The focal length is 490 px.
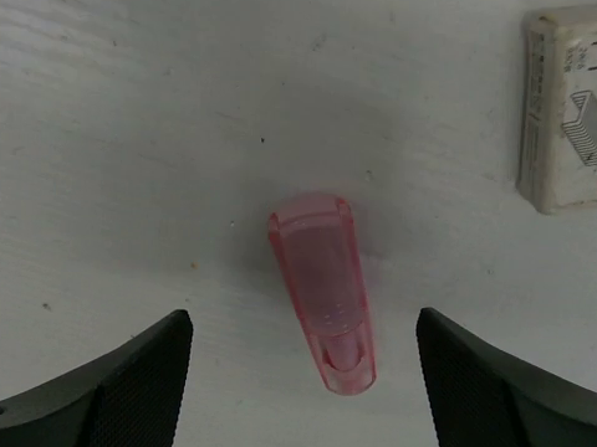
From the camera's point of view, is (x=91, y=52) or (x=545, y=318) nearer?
(x=91, y=52)

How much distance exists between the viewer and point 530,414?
0.075 metres

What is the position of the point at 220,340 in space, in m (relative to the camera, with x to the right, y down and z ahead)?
(-0.030, 0.045, 0.187)

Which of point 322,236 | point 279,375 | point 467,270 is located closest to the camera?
point 322,236

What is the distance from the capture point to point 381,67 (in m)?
0.138

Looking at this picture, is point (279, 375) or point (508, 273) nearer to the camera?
point (508, 273)

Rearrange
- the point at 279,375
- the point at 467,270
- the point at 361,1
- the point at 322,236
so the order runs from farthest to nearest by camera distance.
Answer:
the point at 279,375
the point at 467,270
the point at 322,236
the point at 361,1

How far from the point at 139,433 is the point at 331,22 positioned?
4.38 inches

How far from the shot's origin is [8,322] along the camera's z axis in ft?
0.592

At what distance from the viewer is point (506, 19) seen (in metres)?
0.132

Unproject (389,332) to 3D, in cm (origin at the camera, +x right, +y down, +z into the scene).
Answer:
(3.5, 4.2, 18.7)

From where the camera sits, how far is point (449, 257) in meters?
0.170

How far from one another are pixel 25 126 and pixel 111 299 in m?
0.065

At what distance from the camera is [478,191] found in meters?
0.158

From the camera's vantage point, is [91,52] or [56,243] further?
[56,243]

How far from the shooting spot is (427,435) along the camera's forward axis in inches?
8.61

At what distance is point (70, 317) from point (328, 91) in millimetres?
124

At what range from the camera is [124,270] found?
17.0 cm

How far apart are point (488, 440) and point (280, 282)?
0.315ft

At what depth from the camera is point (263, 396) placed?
7.99 inches

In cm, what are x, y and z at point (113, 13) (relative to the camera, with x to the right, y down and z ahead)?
(-4.8, -5.5, 13.0)

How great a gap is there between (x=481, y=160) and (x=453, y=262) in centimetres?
3.9

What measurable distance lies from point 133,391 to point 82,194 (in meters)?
0.078
